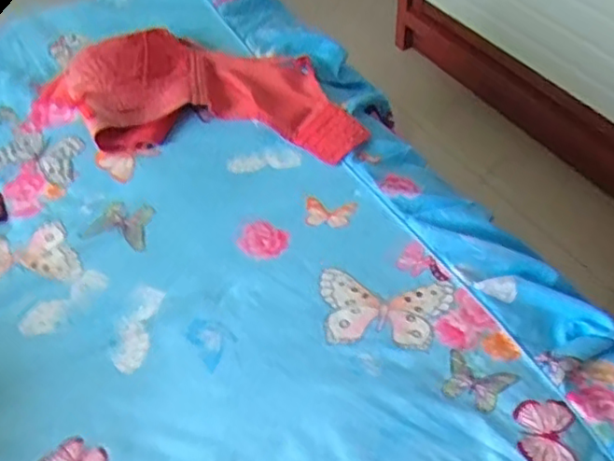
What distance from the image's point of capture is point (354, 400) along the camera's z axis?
525 millimetres

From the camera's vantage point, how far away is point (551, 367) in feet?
1.801

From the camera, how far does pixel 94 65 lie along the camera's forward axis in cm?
78.2

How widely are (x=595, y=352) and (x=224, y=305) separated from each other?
341 mm

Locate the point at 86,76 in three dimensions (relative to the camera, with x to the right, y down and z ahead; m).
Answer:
(-0.273, -0.191, 0.783)

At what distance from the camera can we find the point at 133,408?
0.548m

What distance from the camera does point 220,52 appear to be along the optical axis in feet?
2.799

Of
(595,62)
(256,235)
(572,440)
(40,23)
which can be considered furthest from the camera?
(595,62)

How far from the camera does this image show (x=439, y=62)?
1.734m

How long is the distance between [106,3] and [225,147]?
364 millimetres

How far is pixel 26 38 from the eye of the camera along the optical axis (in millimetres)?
904

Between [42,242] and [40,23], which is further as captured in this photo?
[40,23]

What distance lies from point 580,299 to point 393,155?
26.0 centimetres

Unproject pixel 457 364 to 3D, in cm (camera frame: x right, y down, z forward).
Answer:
(13.2, 11.7, 55.4)

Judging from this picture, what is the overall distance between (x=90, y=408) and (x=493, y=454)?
0.341 metres

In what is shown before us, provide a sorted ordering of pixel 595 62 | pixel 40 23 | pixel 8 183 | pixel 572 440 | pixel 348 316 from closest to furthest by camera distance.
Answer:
pixel 572 440, pixel 348 316, pixel 8 183, pixel 40 23, pixel 595 62

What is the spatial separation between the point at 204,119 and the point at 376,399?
425 mm

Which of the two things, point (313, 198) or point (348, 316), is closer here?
point (348, 316)

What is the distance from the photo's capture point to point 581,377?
55.3cm

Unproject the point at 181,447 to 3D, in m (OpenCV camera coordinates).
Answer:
(-0.103, 0.177, 0.518)

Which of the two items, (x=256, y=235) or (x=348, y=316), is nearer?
(x=348, y=316)

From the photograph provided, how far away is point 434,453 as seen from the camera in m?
0.501

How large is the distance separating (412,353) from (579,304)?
16.7 cm
